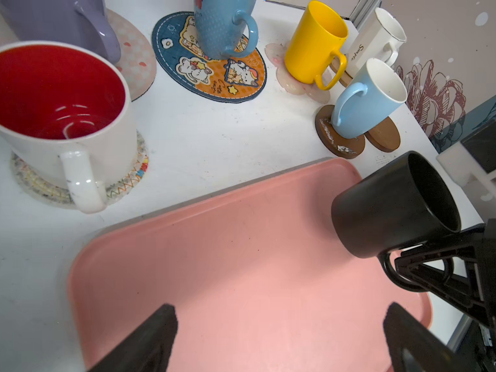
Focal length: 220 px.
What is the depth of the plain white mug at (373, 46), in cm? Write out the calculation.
Physical size ≈ 9.5 cm
Opposite edges: (357, 36), (395, 60)
Size in the image = √((395 - 357)² + (60 - 36)²) = 45 px
Depth = focal length · physical size / size in the image = 220 · 9.5 / 45 = 46.4 cm
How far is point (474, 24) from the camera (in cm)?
49.8
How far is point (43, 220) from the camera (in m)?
0.188
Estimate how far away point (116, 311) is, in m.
0.183
